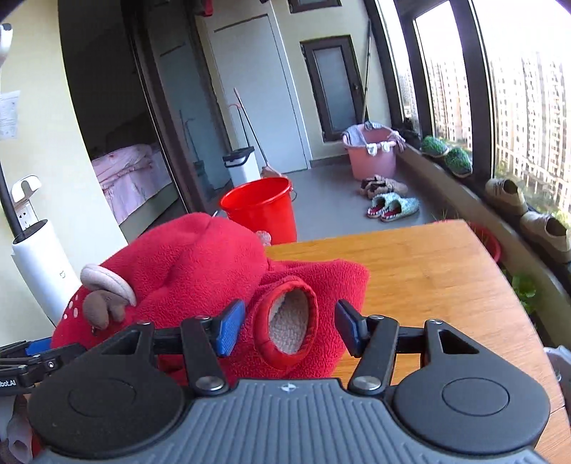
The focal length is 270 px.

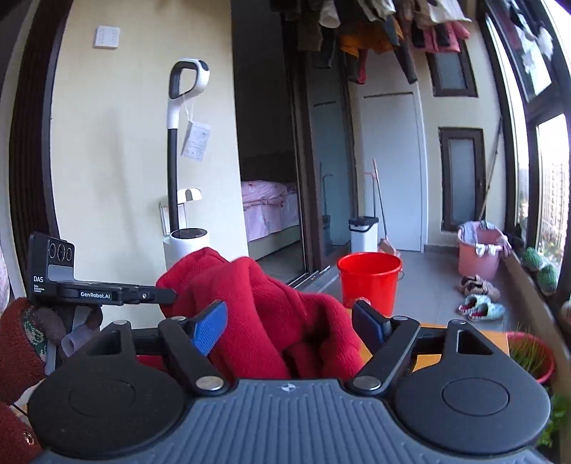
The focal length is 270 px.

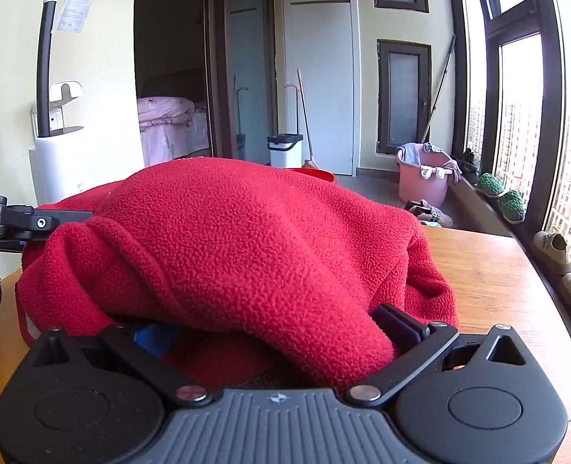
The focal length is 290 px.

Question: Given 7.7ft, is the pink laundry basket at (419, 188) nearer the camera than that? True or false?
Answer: True.

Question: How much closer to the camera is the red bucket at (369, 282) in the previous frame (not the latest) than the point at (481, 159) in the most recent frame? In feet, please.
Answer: 0.8ft.

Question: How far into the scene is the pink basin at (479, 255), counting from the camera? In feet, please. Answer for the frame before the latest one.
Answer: Approximately 4.8ft.

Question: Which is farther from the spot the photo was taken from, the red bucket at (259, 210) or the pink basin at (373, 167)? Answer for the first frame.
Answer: The pink basin.

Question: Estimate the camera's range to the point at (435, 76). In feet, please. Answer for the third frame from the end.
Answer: Approximately 3.9ft.

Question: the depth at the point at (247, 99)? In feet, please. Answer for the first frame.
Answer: Approximately 7.0ft.

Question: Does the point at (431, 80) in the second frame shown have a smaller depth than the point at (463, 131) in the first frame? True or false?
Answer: False.

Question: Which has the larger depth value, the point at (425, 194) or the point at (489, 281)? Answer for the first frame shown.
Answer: The point at (425, 194).

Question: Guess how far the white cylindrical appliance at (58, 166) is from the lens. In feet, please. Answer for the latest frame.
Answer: Approximately 1.3ft.

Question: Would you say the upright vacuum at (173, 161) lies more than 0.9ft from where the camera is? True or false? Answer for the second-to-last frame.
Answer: True.

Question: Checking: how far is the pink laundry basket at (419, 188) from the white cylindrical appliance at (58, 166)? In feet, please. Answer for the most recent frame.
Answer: Approximately 5.9ft.

